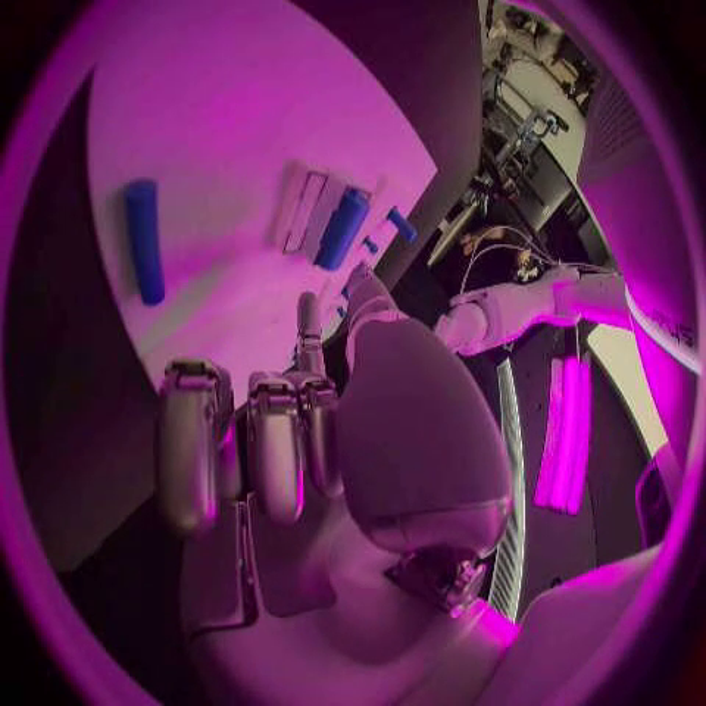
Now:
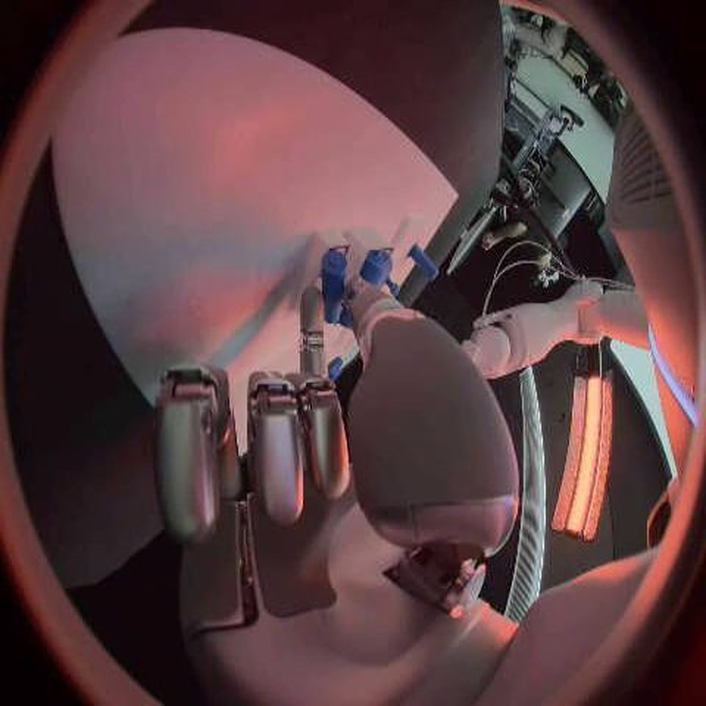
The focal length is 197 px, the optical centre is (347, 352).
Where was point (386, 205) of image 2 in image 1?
[367, 151]
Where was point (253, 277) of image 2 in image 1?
[241, 183]
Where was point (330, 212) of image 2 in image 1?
[316, 139]
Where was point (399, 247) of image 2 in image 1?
[379, 201]
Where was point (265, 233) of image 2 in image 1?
[257, 139]
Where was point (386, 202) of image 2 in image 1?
[367, 148]
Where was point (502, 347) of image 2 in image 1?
[478, 324]
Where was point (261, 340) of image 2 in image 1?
[240, 264]
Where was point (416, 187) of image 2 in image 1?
[397, 143]
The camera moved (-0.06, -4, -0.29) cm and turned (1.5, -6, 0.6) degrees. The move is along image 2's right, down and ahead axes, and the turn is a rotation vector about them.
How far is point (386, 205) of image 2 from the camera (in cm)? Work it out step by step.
Match in image 1: (367, 151)
Lens distortion: too large to triangulate
Depth by eye ≈ 13.6 cm
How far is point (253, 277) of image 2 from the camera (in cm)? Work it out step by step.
Match in image 1: (241, 183)
Lens distortion: too large to triangulate
Depth by eye ≈ 9.4 cm
